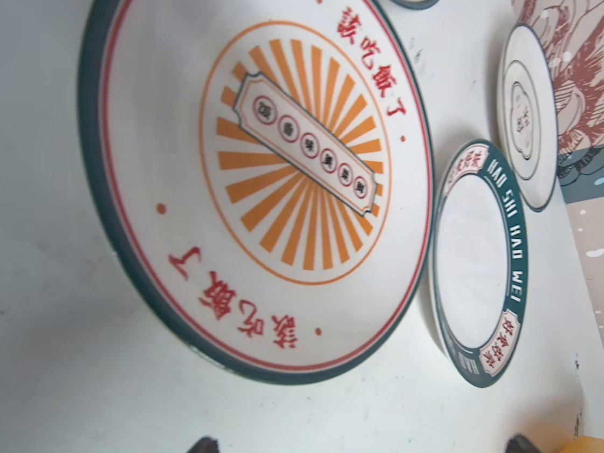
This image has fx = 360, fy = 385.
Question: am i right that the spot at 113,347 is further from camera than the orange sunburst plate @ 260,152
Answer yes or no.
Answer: no

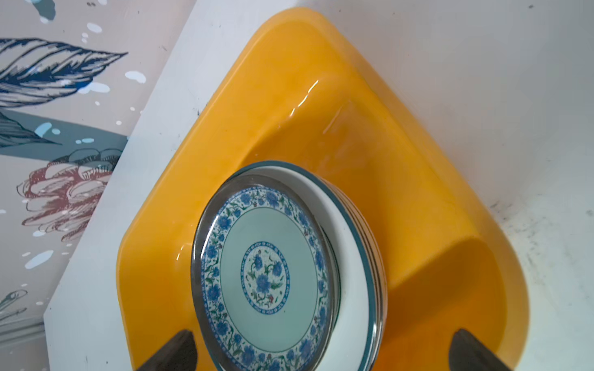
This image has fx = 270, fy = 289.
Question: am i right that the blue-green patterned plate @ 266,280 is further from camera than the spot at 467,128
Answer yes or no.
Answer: yes

